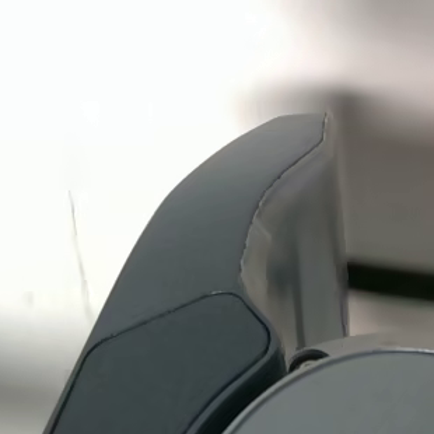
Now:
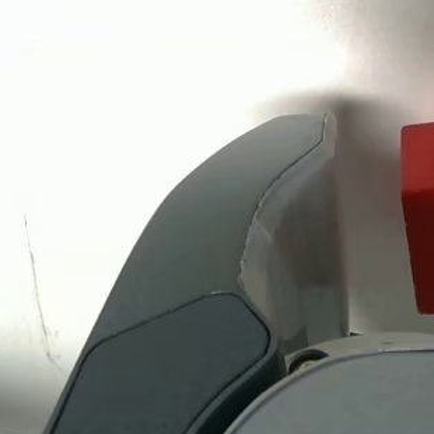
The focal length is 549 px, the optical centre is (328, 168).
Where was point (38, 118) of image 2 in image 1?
[82, 50]
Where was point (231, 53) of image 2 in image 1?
out of view
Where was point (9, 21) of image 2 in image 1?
out of view
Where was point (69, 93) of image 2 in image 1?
[117, 21]
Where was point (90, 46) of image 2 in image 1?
out of view
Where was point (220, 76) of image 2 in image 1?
out of view
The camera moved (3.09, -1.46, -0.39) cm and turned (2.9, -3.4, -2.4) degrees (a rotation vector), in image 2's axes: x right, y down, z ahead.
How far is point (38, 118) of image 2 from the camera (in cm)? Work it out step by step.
Same point in image 1: (82, 50)
Lens distortion: small
Without the rotation = (82, 50) rotated by (-2.9, 3.4, 2.4) degrees = (127, 72)
Disparity in x = 127 - 38 = 89 px
Pixels from centre = 127 - 328 = -201 px
Depth = (focal length × move right - pixels from centre × move ahead) / disparity = (549 × 3.09 - (-201) × (-0.39)) / 89 = (1696.41 - 78.39) / 89 = 1618.02 / 89 = 18.2 cm
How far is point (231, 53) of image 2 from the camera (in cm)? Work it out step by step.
Same point in image 1: out of view, so can't triangulate
Depth by eye ≈ 16.3 cm
